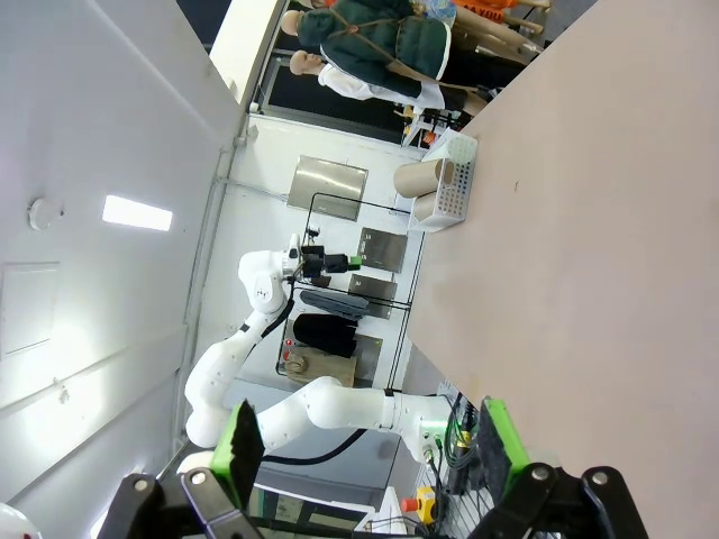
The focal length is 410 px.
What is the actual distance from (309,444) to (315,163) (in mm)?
2983

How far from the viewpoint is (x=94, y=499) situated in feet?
8.039

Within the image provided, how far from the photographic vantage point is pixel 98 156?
1881mm

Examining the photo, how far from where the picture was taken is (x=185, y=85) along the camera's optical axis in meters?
2.626

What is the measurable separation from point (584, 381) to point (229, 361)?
2.843 feet

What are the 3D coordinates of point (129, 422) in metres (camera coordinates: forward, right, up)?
(3.033, -2.029, -1.193)

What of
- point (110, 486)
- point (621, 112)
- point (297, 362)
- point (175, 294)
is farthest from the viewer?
point (297, 362)

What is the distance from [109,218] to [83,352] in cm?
87.7

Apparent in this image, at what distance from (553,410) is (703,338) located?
0.676 feet

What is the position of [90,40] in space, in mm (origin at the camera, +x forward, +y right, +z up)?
(1405, -1318, 1187)

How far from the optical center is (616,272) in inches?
13.39

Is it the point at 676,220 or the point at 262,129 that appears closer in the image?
the point at 676,220

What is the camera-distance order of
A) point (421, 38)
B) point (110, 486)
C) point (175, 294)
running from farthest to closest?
point (175, 294)
point (110, 486)
point (421, 38)

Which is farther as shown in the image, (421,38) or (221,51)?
(221,51)

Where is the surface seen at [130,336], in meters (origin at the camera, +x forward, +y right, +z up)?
(2.870, -1.834, -0.399)

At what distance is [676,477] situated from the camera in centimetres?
20.5

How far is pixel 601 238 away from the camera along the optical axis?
1.223 feet

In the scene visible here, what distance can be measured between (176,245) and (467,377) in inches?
134.66

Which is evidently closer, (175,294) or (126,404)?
(126,404)

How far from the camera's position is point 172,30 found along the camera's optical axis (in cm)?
209.5

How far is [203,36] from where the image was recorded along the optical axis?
3.632 meters

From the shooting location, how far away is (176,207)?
322.5cm

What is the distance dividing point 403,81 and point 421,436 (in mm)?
1829
